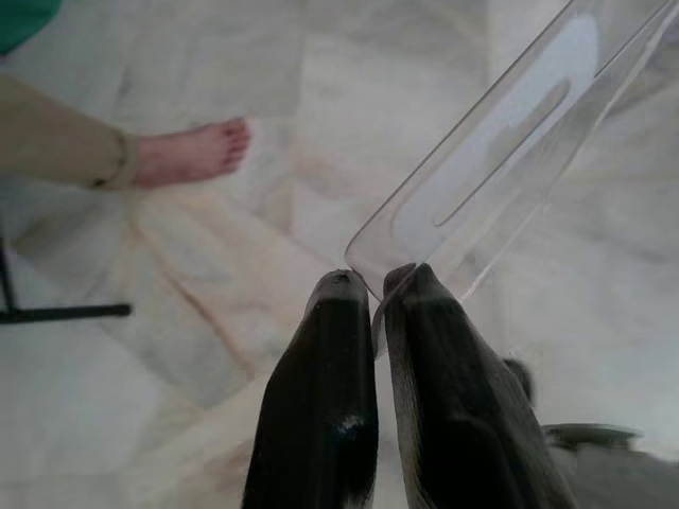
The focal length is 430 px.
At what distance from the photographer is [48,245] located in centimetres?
87.7

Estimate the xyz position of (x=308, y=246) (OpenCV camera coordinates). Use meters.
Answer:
(-0.061, -0.013, 0.752)

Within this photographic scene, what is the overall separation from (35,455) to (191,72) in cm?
81.0

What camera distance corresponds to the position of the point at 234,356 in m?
0.744

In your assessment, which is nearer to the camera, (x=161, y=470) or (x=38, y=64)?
(x=161, y=470)

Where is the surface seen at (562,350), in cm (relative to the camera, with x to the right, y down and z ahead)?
(31.6, 13.9, 62.2)

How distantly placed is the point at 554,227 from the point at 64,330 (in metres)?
0.906

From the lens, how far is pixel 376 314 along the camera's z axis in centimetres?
8.8

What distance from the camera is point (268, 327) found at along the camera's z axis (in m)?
0.736

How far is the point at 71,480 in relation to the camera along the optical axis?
2.679ft

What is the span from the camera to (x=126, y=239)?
84.6 centimetres

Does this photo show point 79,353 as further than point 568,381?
Yes

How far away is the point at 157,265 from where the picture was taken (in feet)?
2.700

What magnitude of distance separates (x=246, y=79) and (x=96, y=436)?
2.438 feet

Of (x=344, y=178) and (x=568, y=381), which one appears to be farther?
(x=344, y=178)

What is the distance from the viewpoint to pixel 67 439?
0.826 m

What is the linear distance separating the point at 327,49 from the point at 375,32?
0.096 m
